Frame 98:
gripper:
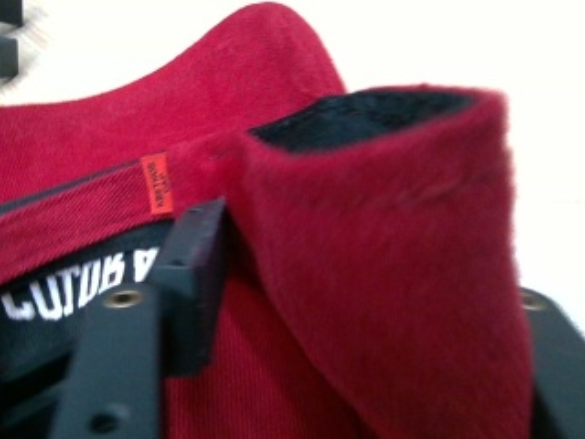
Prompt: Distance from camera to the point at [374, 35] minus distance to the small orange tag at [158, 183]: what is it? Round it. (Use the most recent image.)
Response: 0.04 meters

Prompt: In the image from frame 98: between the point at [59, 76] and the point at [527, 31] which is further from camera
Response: the point at [59, 76]

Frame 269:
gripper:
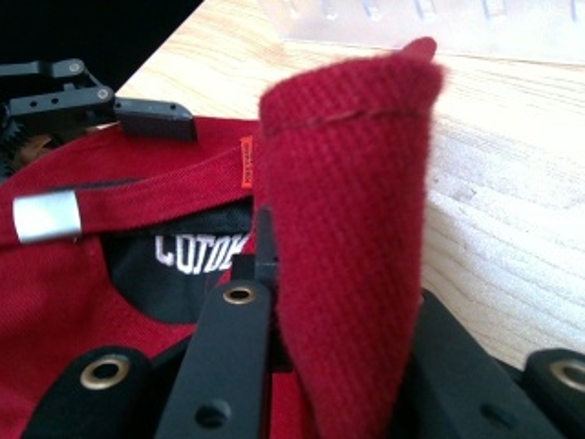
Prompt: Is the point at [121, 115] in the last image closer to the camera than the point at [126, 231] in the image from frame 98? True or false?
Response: false

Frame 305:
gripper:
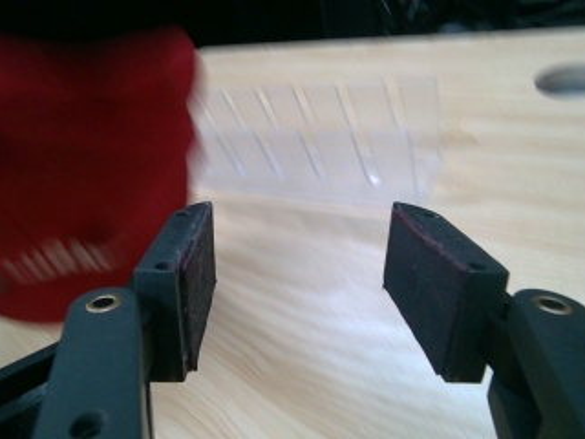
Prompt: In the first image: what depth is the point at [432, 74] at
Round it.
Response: 0.15 meters

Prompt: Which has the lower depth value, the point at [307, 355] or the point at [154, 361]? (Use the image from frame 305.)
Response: the point at [154, 361]

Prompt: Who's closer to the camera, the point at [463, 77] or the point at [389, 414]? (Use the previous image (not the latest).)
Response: the point at [389, 414]

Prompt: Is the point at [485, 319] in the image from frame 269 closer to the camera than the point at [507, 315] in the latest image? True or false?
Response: false

